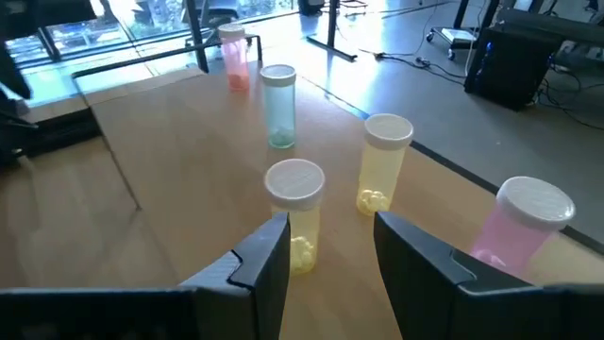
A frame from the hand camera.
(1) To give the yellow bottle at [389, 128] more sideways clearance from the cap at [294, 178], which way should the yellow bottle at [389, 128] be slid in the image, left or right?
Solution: right
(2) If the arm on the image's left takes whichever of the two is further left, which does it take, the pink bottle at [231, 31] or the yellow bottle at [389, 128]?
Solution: the pink bottle
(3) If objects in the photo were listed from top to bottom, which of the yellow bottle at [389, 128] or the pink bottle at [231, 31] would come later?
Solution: the yellow bottle
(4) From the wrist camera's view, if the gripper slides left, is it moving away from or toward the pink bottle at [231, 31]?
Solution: toward
